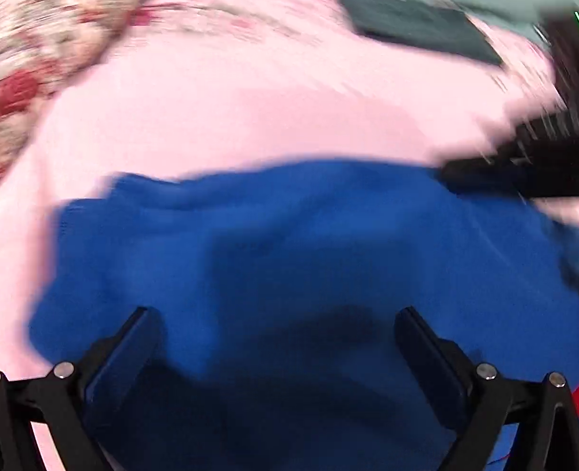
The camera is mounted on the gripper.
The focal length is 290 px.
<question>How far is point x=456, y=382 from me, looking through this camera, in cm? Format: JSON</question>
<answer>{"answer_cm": 6.8}</answer>
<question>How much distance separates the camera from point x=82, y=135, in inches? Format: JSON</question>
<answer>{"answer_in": 8.5}</answer>
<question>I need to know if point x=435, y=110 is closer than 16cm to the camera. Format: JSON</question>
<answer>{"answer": false}</answer>
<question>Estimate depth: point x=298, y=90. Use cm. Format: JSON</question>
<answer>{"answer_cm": 24.7}</answer>
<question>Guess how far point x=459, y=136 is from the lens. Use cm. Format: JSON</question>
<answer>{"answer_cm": 22.7}</answer>
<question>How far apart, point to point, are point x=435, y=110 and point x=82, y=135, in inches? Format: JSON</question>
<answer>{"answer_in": 13.5}</answer>
